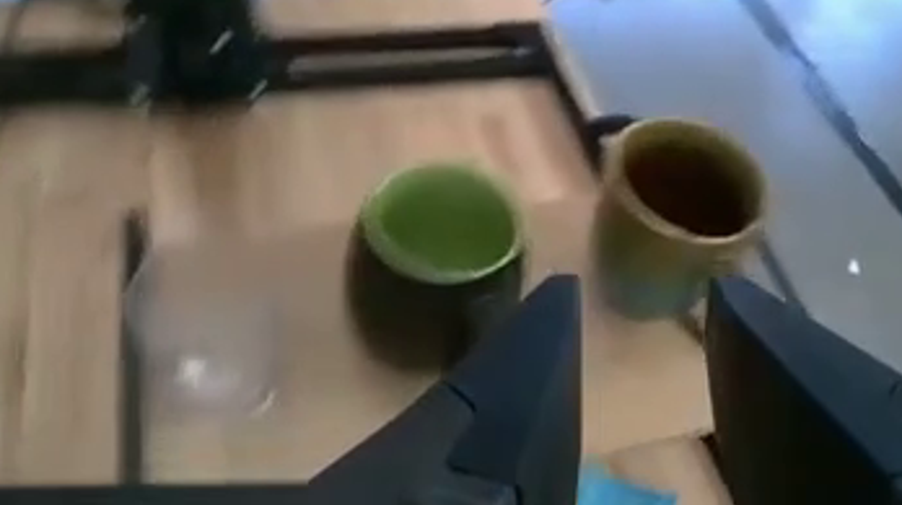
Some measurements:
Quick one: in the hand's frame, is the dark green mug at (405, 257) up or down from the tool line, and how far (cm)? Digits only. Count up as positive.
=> -15.6
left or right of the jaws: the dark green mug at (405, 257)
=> left
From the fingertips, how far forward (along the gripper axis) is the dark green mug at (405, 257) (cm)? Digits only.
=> 32.2
